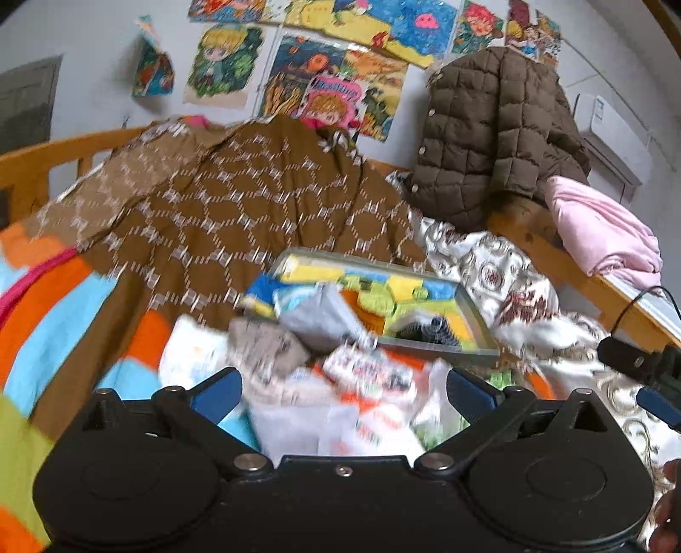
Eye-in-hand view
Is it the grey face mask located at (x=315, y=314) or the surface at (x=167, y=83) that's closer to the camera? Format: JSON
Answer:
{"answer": "grey face mask located at (x=315, y=314)"}
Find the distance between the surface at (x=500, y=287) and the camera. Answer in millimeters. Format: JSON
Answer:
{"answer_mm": 658}
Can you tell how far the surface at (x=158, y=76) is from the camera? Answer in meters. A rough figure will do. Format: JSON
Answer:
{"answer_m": 0.83}
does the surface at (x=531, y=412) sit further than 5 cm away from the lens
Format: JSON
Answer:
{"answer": true}
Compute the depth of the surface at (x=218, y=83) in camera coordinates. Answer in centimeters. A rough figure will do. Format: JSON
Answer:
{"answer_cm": 95}
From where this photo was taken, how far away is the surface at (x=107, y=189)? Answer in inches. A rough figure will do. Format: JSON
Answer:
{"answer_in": 18}
